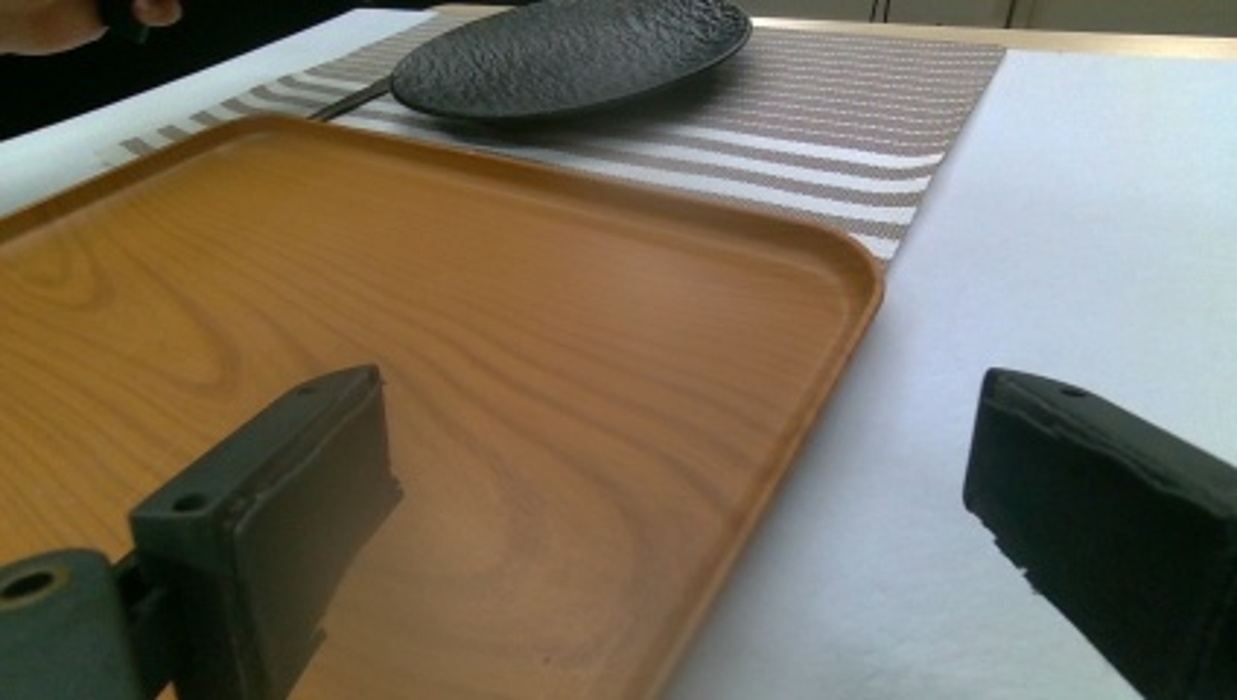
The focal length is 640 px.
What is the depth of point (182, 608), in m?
0.061
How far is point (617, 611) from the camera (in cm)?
13.5
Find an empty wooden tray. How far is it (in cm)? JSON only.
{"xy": [441, 333], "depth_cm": 21.1}
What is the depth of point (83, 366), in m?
0.223
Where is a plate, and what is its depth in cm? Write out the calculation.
Position in the image: (567, 48)
Opposite edges: (393, 71), (742, 44)
Apparent size = √((742 - 393)² + (71 - 44)²) = 350 px
Real size ≈ 20.4 cm
Distance from the camera = focal length × real size / apparent size = 640 × 20.4 / 350 = 37.3 cm
